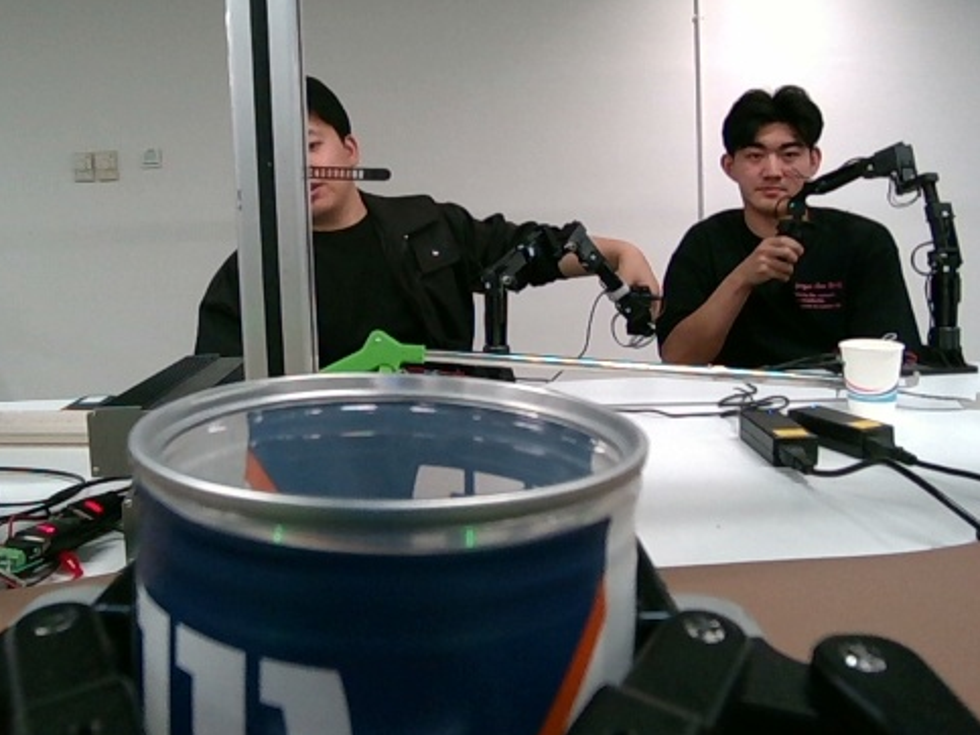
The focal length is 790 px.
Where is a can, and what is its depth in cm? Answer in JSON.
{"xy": [388, 587], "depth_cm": 9.0}
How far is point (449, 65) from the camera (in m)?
3.338
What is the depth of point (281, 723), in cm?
9.0
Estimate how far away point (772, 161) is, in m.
1.470
